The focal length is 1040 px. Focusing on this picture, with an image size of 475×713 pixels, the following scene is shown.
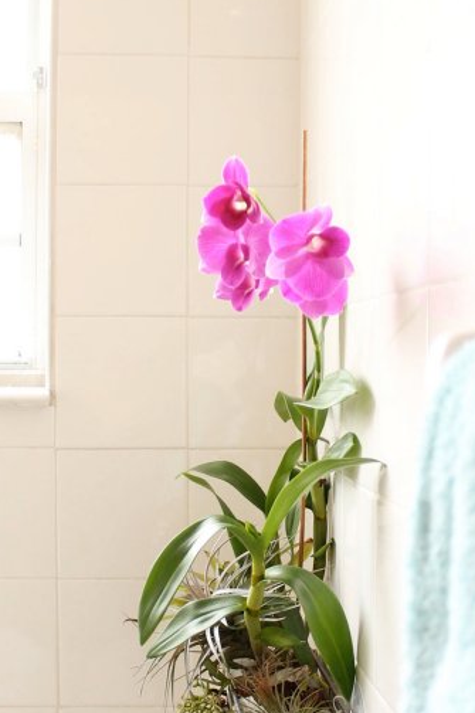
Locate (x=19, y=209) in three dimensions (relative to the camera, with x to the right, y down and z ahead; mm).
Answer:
(-390, -263, 1852)

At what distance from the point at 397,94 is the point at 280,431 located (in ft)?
2.57

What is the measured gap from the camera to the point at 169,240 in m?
1.69

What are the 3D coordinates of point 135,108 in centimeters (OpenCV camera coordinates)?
(-17, -40, 169)

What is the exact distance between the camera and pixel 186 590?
1.51 meters

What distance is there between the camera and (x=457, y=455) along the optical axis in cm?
44

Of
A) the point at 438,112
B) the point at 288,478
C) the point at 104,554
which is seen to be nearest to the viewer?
the point at 438,112

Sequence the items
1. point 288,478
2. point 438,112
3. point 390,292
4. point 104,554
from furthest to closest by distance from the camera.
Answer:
point 104,554 > point 288,478 > point 390,292 > point 438,112

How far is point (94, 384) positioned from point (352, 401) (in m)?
0.57

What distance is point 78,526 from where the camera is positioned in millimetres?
1677

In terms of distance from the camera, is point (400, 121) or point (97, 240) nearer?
point (400, 121)

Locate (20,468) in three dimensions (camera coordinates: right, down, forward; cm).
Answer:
(-35, 18, 168)

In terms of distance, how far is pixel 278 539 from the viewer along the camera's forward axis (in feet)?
4.89

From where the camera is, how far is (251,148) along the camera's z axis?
1.70 m

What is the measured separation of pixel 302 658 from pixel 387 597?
25 centimetres

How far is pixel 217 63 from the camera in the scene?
169 centimetres

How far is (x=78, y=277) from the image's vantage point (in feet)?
5.52

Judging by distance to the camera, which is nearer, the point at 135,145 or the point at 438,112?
the point at 438,112

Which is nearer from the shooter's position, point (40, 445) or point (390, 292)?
point (390, 292)

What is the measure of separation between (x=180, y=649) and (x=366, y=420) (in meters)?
0.41

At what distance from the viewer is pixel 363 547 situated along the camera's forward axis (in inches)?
46.6

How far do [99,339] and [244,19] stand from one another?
574 mm

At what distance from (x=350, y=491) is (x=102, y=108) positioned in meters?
0.80
